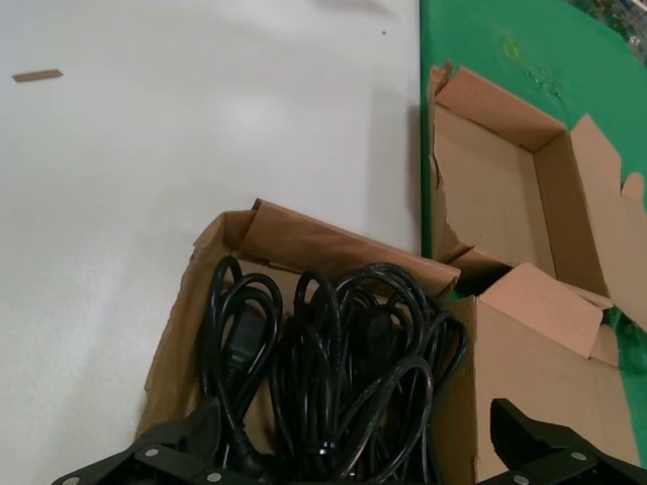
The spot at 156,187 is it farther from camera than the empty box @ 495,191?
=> no
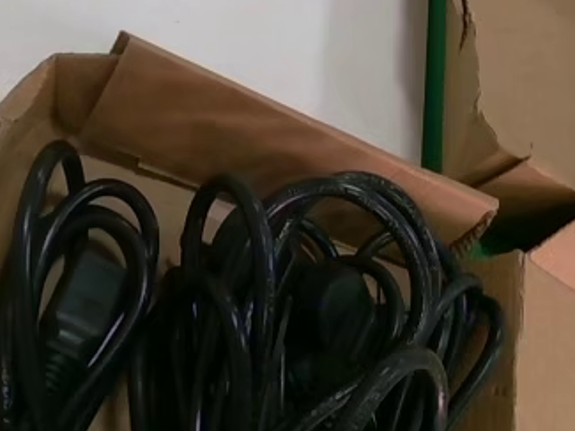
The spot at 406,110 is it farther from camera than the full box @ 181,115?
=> yes
